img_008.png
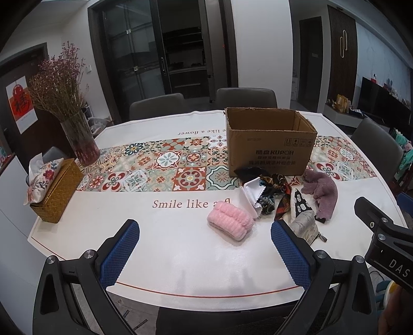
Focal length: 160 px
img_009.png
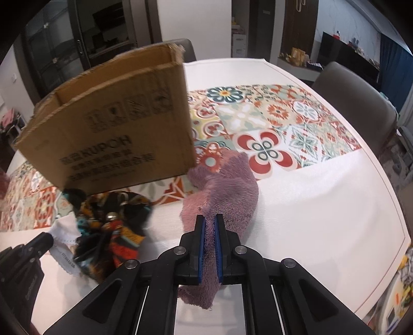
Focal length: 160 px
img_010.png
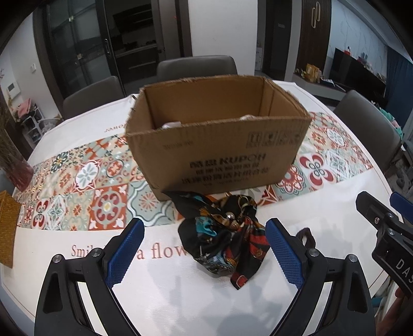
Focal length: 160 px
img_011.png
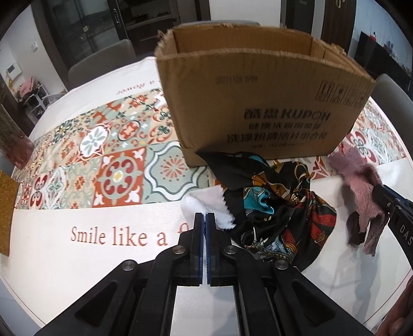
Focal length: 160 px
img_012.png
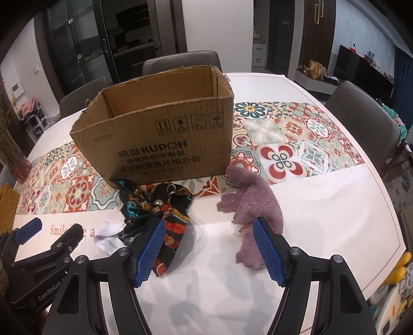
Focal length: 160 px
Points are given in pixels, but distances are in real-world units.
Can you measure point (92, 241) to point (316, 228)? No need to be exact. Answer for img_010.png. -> 42 centimeters
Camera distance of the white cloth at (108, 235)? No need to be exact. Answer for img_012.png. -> 21 centimeters
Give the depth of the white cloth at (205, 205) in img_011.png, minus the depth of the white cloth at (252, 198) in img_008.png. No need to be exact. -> -17 centimeters
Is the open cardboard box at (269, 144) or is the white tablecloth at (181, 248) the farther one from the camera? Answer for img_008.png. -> the open cardboard box
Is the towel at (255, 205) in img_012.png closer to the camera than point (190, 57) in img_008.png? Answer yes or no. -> yes
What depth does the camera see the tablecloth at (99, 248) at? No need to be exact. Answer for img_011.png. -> 17 centimeters
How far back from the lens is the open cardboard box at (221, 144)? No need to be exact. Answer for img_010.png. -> 18 centimeters
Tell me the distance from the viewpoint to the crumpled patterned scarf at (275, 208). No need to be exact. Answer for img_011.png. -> 15 centimeters
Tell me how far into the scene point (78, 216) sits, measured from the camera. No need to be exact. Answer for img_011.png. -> 20 centimeters
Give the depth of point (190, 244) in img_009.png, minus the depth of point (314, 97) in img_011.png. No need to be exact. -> -4 centimeters
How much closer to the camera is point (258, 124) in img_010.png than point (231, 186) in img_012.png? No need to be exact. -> 11 centimeters
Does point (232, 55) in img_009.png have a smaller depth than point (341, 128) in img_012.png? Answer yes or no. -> no
